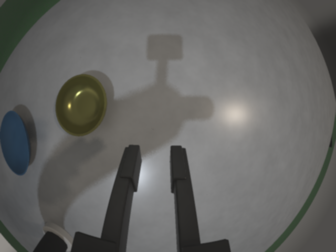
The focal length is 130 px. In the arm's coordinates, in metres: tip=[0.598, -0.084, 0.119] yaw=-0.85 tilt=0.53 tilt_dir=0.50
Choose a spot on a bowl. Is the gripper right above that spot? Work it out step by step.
Bowl: at (80, 105)
Going straight down, the gripper lands at: (151, 136)
Gap right in the image: about -0.109 m
Gap up in the image: about 0.046 m
Image right, in the arm's axes = (cos(yaw), sin(yaw)) = (cos(-0.85), sin(-0.85)) = (0.660, -0.751)
Image up, in the arm's axes = (-sin(yaw), cos(yaw)) = (0.751, 0.660)
Move = gap right * image right + gap up * image up = -0.109 * (0.660, -0.751) + 0.046 * (0.751, 0.660) = (-0.037, 0.112) m
Goal = tip + move = (0.598, -0.084) + (-0.037, 0.112) = (0.561, 0.028) m
Distance to move = sqrt((-0.037)^2 + 0.112^2) = 0.118 m
Lined up (within 0.02 m)? 0.118 >= 0.02, so no
